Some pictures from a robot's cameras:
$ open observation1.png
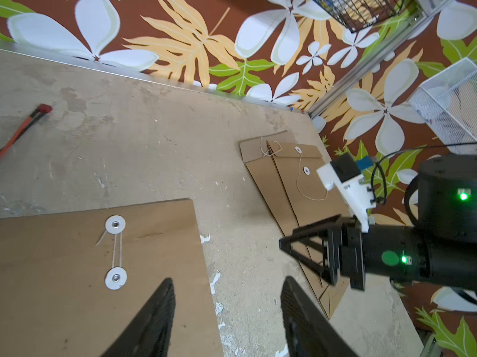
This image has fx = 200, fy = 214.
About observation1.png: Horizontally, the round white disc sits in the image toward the left.
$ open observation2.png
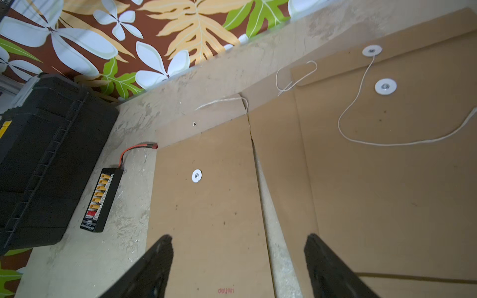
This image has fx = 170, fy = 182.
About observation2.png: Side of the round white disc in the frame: right.
